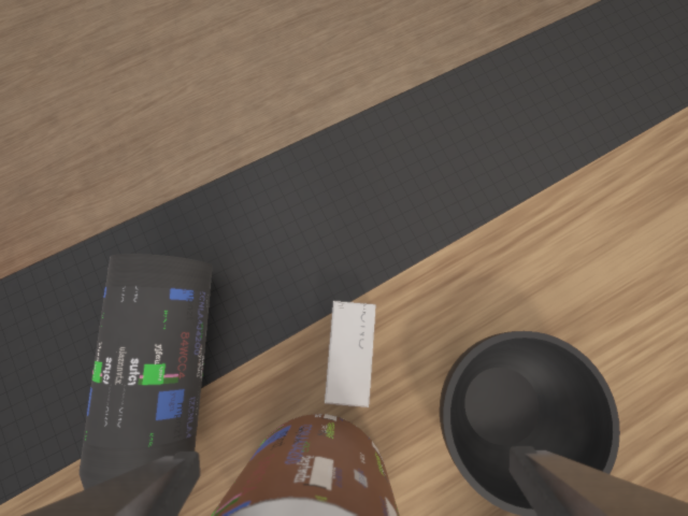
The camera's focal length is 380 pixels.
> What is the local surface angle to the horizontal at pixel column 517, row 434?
0°
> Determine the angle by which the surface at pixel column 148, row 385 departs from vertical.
64°
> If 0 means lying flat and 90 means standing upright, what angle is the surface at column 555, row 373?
54°
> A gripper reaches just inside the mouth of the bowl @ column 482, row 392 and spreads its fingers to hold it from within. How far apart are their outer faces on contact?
7.4 cm
